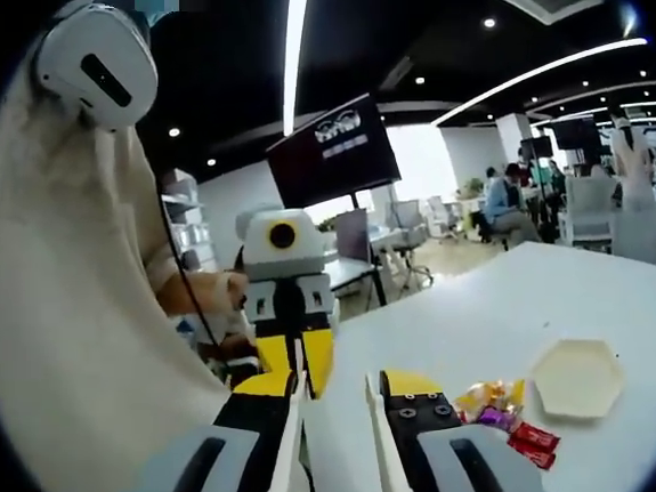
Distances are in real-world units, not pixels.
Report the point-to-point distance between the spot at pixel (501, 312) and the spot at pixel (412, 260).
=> 3.22m.
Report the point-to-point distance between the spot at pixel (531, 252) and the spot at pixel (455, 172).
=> 4.78m.
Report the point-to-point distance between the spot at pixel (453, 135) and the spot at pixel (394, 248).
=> 4.06m.
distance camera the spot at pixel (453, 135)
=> 4.77m.
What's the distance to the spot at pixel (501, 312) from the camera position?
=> 0.52m.
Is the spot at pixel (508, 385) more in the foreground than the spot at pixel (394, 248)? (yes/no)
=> Yes.
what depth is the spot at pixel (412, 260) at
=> 3.62m.
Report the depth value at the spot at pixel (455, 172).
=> 4.77m.
